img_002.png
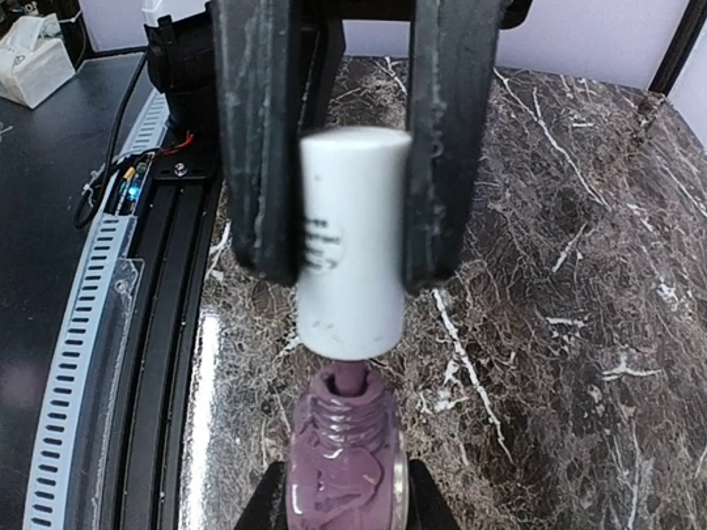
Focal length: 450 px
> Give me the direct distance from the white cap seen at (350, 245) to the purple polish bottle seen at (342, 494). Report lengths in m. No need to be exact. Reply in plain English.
The direct distance between the white cap seen at (350, 245) and the purple polish bottle seen at (342, 494) works out to 0.04 metres.
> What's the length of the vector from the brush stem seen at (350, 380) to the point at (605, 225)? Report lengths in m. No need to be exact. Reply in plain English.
The real-world distance between the brush stem seen at (350, 380) and the point at (605, 225) is approximately 0.47 metres.
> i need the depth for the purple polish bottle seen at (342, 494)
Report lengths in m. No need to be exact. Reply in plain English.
The purple polish bottle seen at (342, 494) lies at roughly 0.07 metres from the camera.
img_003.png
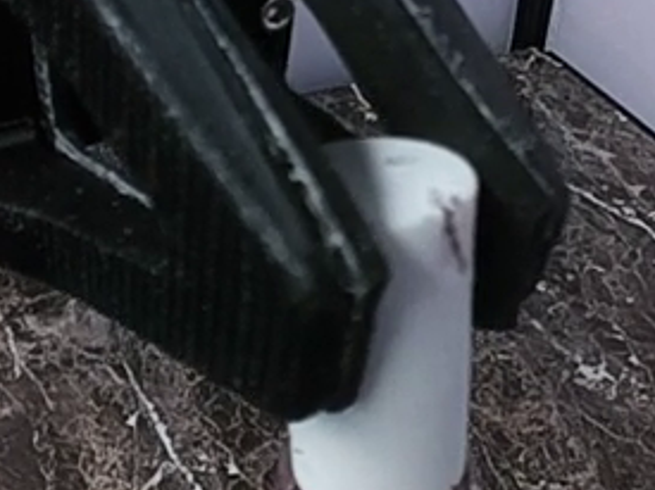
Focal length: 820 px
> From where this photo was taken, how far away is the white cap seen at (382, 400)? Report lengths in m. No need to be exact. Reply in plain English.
Along the camera's viewing axis, the white cap seen at (382, 400) is 0.07 metres out.
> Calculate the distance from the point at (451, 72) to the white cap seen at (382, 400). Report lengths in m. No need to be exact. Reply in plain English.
As the crow flies, the point at (451, 72) to the white cap seen at (382, 400) is 0.03 metres.
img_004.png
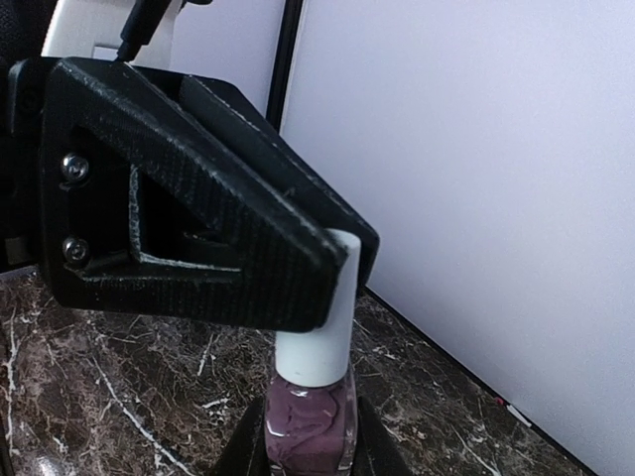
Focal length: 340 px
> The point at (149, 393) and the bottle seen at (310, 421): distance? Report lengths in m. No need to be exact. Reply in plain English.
The Euclidean distance from the point at (149, 393) to the bottle seen at (310, 421) measures 0.46 metres.
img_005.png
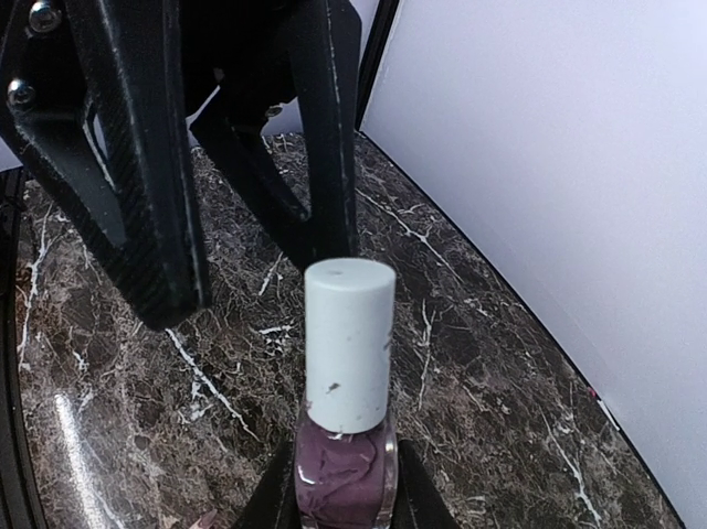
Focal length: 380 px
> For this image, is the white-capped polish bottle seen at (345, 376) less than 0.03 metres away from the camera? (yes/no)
no
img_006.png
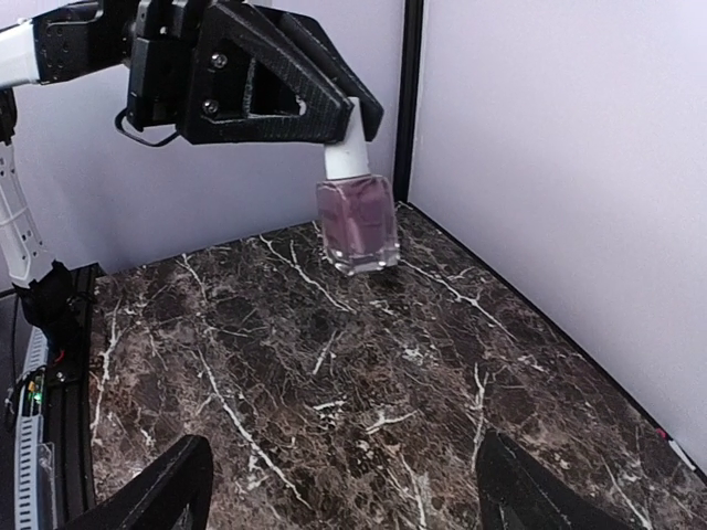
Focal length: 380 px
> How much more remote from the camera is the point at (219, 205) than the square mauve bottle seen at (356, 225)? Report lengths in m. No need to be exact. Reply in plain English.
The difference in camera distance, the point at (219, 205) minus the square mauve bottle seen at (356, 225), is 0.63 metres.
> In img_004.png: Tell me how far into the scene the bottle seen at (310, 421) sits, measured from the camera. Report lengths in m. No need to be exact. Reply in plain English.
The distance between the camera and the bottle seen at (310, 421) comes out to 0.07 metres.
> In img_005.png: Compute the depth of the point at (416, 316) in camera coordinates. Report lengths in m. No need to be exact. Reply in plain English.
The point at (416, 316) sits 0.51 metres from the camera.
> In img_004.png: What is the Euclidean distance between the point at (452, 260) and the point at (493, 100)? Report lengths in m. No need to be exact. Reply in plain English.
Straight-line distance, the point at (452, 260) to the point at (493, 100): 0.28 metres.
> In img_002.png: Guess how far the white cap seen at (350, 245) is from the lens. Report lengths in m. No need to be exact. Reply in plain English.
From the look of it, the white cap seen at (350, 245) is 0.05 metres from the camera.
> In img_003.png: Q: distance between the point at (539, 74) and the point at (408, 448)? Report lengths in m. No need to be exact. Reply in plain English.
The point at (539, 74) and the point at (408, 448) sit about 0.81 metres from each other.
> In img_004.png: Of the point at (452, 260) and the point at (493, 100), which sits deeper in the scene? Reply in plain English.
Of the point at (452, 260) and the point at (493, 100), the one farther from the camera is the point at (452, 260).
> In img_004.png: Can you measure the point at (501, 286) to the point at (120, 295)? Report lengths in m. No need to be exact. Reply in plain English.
Taking depth into account, the point at (501, 286) and the point at (120, 295) are 0.58 metres apart.
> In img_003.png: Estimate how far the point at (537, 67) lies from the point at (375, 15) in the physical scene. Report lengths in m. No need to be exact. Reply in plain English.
From the point at (375, 15) to the point at (537, 67) it is 0.81 metres.
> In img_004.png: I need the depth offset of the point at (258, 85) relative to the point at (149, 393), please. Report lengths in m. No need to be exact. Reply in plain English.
From the viewpoint, the point at (258, 85) is farther than the point at (149, 393) by approximately 0.35 metres.
